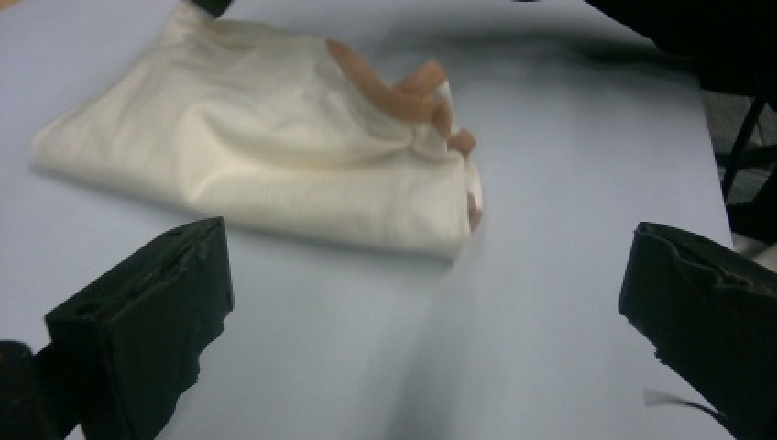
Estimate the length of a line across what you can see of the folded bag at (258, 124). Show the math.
Physical span ≈ 21.2 cm
Opposite edges: (110, 88), (478, 179)
Span in the image = √((478 - 110)² + (179 - 88)²) = 379 px
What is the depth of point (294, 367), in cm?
15.8
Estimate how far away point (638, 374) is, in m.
0.166
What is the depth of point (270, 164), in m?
0.193
